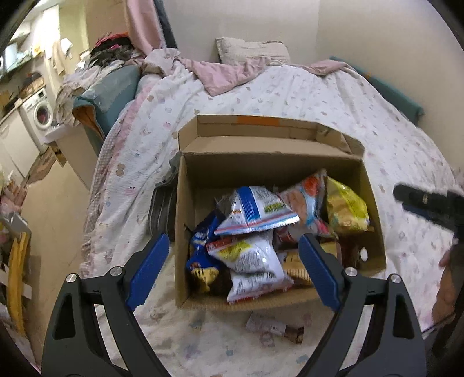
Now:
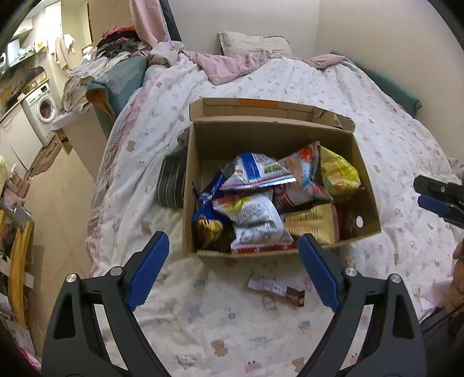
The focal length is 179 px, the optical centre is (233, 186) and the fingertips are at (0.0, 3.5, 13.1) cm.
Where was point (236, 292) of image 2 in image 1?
[234, 331]
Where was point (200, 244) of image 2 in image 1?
[195, 288]
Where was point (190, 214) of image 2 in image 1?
[183, 260]
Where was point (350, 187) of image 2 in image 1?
[358, 227]
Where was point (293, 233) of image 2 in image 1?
[294, 274]
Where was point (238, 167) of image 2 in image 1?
[235, 206]
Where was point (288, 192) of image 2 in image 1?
[291, 230]
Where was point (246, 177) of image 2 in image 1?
[244, 218]
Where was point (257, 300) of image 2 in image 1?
[255, 338]
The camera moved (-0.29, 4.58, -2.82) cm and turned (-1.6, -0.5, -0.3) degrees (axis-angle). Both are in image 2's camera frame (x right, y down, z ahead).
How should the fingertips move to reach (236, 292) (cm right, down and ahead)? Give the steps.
In image 1: (234, 331)
Lens distortion: too large to triangulate
Estimated depth ≈ 22.2 cm
Right of the camera ≈ 0.5 cm
Down from the camera ≈ 15.1 cm
Offset = (right, down, depth) - fingertips = (0.5, 15.1, 22.2) - (0.0, 3.5, 13.1) = (0.5, 11.6, 9.1) cm
Between the fingers? no
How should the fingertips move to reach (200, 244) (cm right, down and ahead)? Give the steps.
In image 1: (195, 288)
Lens distortion: too large to triangulate
Estimated depth ≈ 22.4 cm
Right of the camera ≈ -4.3 cm
Down from the camera ≈ 7.7 cm
Offset = (right, down, depth) - fingertips = (-4.3, 7.7, 22.4) - (0.0, 3.5, 13.1) = (-4.3, 4.2, 9.3) cm
Between the fingers? no
